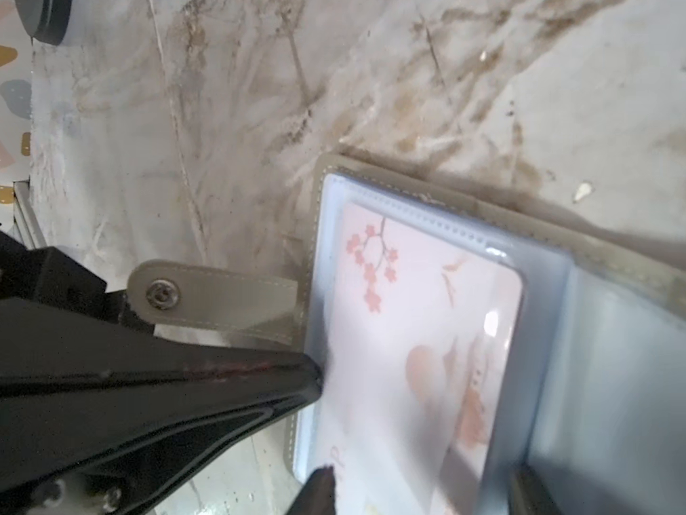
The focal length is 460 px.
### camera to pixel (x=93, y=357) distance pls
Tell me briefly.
Maybe 12.8 cm.

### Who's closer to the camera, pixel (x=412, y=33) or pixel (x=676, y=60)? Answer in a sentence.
It's pixel (x=676, y=60).

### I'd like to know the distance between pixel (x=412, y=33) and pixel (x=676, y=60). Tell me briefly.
Just about 6.2 cm.

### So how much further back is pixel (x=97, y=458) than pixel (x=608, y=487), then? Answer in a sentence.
It's 4.2 cm farther away.

